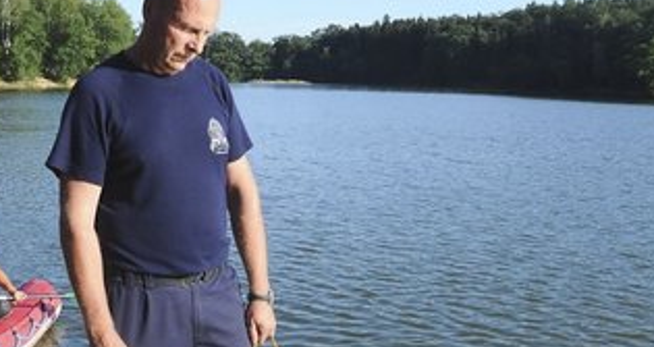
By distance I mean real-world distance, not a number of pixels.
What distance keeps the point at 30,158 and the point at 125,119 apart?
2871cm

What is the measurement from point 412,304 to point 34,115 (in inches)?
1725

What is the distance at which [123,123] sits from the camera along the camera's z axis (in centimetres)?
307

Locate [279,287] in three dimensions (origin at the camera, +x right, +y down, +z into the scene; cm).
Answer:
(-69, 168, 1345)

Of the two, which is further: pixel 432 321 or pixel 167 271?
pixel 432 321

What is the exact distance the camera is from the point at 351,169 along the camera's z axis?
96.9 ft

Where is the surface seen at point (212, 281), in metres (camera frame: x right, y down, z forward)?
(-0.41, 0.39, 3.36)

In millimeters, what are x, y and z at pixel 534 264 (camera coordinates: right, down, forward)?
(3540, 1557, 15422)

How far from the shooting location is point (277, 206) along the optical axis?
21.4m

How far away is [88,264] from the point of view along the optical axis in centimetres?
304

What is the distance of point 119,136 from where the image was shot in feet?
10.1

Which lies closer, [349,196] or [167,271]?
[167,271]

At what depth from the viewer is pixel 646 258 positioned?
16026 millimetres

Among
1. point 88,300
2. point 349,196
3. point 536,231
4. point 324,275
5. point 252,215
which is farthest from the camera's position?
point 349,196

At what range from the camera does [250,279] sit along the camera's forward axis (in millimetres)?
3524

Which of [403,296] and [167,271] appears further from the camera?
[403,296]

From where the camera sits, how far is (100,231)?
10.6 feet

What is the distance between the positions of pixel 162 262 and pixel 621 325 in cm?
1001

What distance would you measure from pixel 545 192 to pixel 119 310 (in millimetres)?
22050

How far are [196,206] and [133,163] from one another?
272 mm

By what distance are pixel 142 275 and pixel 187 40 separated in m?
0.83

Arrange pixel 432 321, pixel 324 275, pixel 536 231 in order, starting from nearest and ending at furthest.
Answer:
pixel 432 321 → pixel 324 275 → pixel 536 231

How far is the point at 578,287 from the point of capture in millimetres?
13845
